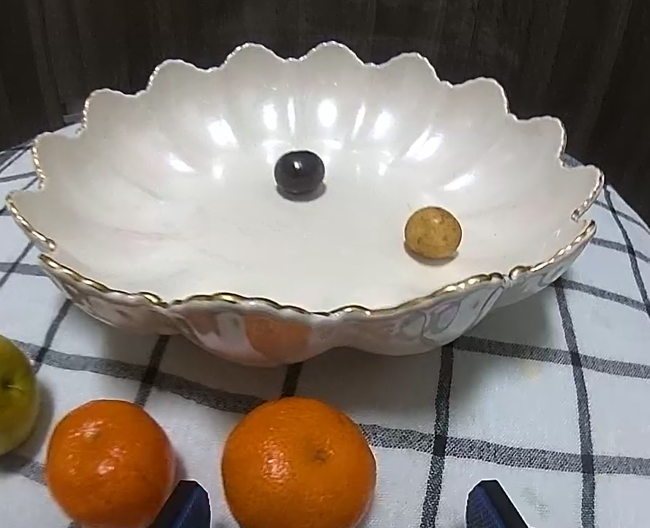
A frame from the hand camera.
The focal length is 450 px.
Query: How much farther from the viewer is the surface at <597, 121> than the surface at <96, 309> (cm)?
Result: 36.2 cm
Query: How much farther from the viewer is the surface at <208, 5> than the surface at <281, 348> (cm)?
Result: 36.7 cm
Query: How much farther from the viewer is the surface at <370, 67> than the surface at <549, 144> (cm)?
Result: 8.8 cm
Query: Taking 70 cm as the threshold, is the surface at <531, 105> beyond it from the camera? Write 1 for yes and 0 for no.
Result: 0
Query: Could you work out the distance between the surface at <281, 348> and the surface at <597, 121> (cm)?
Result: 56.5 cm
